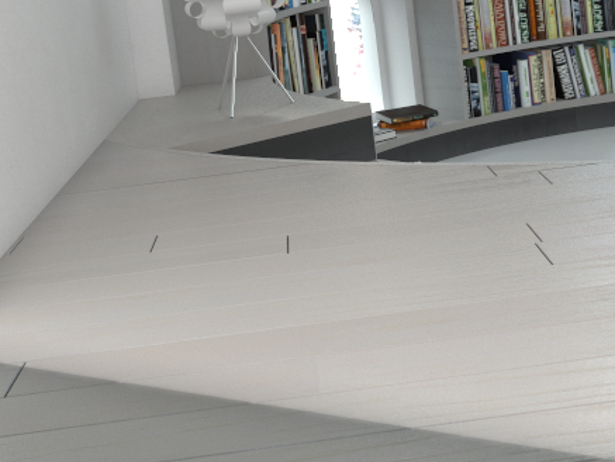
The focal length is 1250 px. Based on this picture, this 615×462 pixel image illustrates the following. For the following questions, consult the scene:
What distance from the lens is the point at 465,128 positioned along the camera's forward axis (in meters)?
6.33

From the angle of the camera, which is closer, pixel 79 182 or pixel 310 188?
pixel 310 188

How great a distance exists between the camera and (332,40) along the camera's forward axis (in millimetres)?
5605

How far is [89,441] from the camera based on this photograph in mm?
1403

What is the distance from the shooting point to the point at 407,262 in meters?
1.94

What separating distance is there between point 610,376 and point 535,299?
0.31m

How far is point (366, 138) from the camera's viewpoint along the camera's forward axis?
3.70 meters

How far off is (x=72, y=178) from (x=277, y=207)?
31.7 inches

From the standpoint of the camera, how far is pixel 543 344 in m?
1.51

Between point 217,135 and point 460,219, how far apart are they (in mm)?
1378

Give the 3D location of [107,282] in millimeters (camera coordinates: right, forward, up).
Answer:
(-323, 2053, -82)

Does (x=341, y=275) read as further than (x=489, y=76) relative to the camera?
No

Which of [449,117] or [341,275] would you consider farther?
[449,117]

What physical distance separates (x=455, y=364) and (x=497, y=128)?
16.6ft

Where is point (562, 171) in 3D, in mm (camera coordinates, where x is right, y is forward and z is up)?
(501, 2434, 117)

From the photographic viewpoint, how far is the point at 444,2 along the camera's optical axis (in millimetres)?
6243

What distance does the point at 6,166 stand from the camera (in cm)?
243

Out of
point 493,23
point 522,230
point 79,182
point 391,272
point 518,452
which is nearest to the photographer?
point 518,452

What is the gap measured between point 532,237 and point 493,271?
18 cm

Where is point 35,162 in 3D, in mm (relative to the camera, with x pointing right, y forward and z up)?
(-581, 2694, 148)

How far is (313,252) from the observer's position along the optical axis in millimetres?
2068

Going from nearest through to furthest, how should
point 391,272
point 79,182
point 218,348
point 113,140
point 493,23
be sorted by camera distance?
point 218,348 → point 391,272 → point 79,182 → point 113,140 → point 493,23

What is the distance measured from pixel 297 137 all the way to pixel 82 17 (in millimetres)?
690
